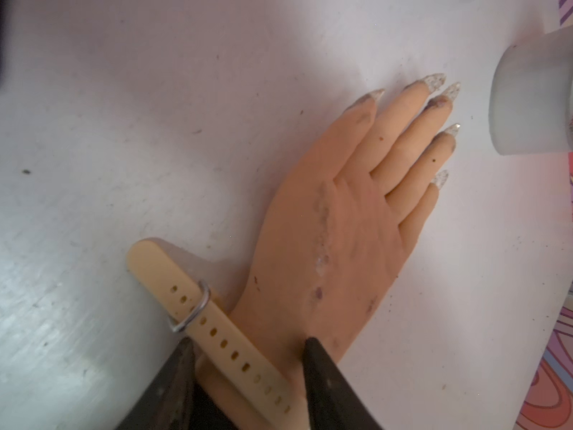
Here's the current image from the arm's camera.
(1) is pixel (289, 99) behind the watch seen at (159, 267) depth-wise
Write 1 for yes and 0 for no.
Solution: 1
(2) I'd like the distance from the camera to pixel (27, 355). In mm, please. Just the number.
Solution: 74
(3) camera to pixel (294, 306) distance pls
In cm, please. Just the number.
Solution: 9.5
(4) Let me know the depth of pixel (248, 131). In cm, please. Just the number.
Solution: 11.2
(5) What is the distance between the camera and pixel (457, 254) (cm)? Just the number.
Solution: 25.4
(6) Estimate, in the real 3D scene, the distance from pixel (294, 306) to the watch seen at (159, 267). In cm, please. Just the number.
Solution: 5.5
